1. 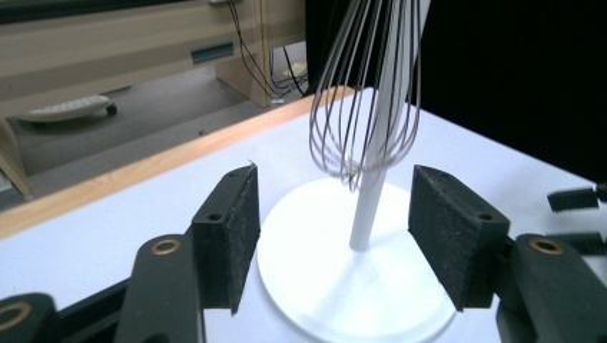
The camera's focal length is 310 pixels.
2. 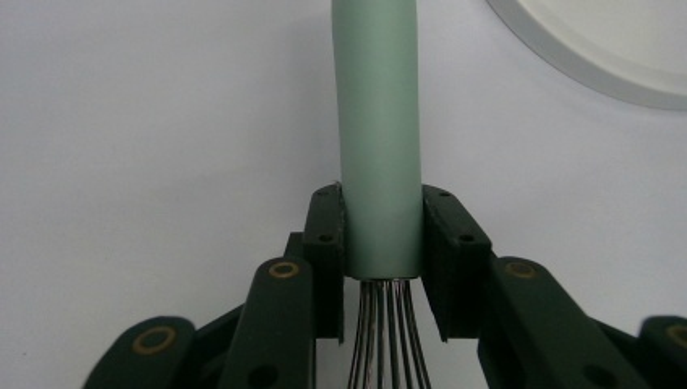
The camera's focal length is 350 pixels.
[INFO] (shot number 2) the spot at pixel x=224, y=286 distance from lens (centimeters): 13
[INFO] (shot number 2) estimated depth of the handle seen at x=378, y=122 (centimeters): 9
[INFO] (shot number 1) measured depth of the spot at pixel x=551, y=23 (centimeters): 66
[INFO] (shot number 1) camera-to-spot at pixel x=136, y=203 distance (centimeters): 37
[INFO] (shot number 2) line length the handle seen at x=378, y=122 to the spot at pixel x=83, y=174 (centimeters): 11
